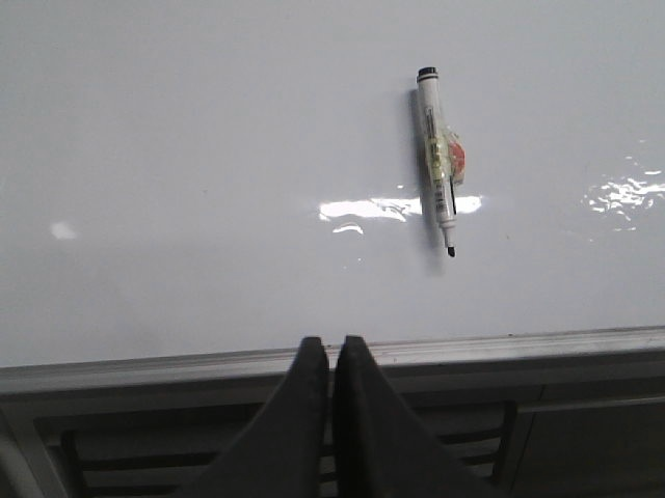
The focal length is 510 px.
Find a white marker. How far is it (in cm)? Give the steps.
Position in the image: (440, 165)
Endpoints: (424, 68), (454, 255)
Apparent size = √((454 - 424)² + (255 - 68)²) = 189 px
Actual size ≈ 13.4 cm
Depth = focal length · actual size / apparent size = 510 · 13.4 / 189 = 36.2 cm
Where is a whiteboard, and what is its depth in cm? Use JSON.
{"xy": [211, 168], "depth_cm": 36.9}
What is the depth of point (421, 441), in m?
0.075
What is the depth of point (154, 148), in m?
0.366
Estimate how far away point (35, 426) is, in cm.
40.5
